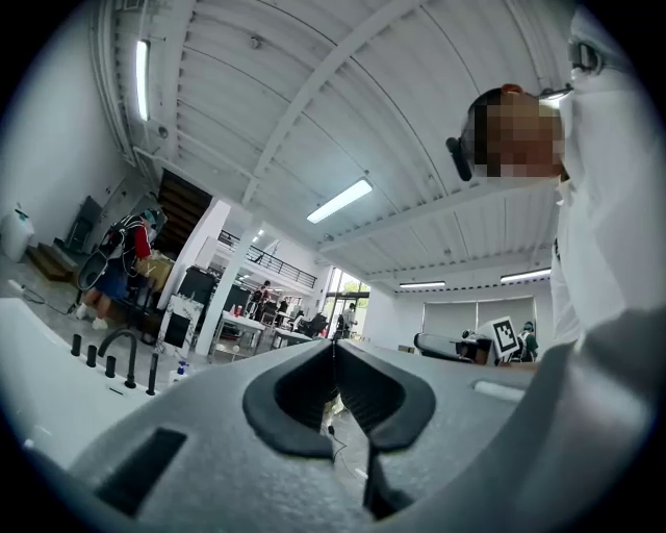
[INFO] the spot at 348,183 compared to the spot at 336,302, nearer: The spot at 348,183.
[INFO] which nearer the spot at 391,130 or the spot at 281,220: The spot at 391,130.
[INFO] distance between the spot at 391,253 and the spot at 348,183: 194 centimeters.
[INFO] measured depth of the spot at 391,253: 336 centimeters.
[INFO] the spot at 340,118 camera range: 126 centimeters.
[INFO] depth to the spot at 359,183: 162 centimeters.
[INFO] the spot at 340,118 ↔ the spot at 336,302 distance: 535 centimeters.
